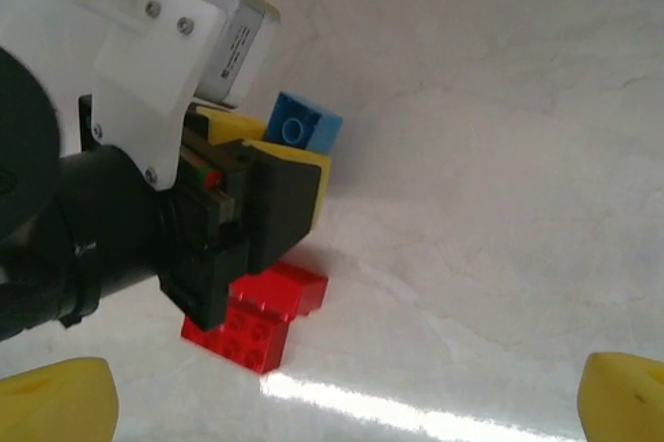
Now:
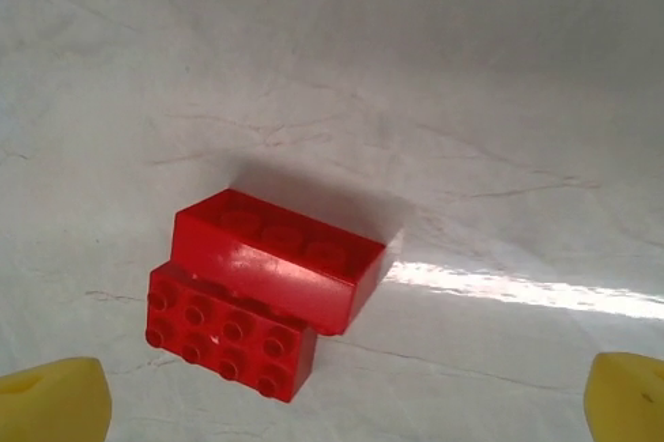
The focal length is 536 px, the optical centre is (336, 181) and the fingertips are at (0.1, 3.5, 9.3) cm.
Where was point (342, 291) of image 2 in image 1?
[296, 288]
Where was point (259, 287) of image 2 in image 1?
[253, 290]
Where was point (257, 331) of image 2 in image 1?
[247, 323]
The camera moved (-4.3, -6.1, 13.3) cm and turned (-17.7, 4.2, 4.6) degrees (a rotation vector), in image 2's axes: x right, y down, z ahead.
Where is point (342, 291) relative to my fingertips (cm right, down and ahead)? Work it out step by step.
Match in image 1: (296, 288)
Lens distortion: small
Without the rotation = (296, 288) rotated by (17.7, -4.2, -4.6) degrees = (259, 125)
Shift in y = 125 − 291 = -166 px
Pixels from centre = 125 − 181 = -56 px
Depth = (focal length × move down − pixels from centre × move ahead) ÷ shift = (536 × (-6.1) − (-56) × 13.3) ÷ (-166) = (-3269.6 − (-744.8)) ÷ (-166) = -2524.8 ÷ (-166) = 15.2 cm
Right of the camera = (x − centre x) × depth ÷ focal length = (342 − 336) × 15.2 ÷ 536 = 0.2 cm
Down from the camera = (y − centre y) × depth ÷ focal length = (291 − 181) × 15.2 ÷ 536 = 3.1 cm
Offset = (right, down, depth) − fingertips = (0.2, 3.1, 15.2) − (0.1, 3.5, 9.3) = (0.1, -0.4, 5.9) cm
Would closing now pinch that exact spot? no
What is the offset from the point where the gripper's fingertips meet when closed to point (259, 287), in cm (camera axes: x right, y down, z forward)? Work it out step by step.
Match in image 1: (253, 290)
Lens distortion: small
Without the rotation = (253, 290) rotated by (17.7, -4.2, -4.6) degrees = (216, 131)
Shift in y = 131 − 287 = -156 px
Pixels from centre = 131 − 181 = -50 px
Depth = (focal length × move down − pixels from centre × move ahead) ÷ shift = (536 × (-6.1) − (-50) × 13.3) ÷ (-156) = (-3269.6 − (-665)) ÷ (-156) = -2604.6 ÷ (-156) = 16.7 cm
Right of the camera = (x − centre x) × depth ÷ focal length = (259 − 336) × 16.7 ÷ 536 = -2.4 cm
Down from the camera = (y − centre y) × depth ÷ focal length = (287 − 181) × 16.7 ÷ 536 = 3.3 cm
Offset = (right, down, depth) − fingertips = (-2.4, 3.3, 16.7) − (0.1, 3.5, 9.3) = (-2.5, -0.2, 7.4) cm
Would closing now pinch that exact spot? no
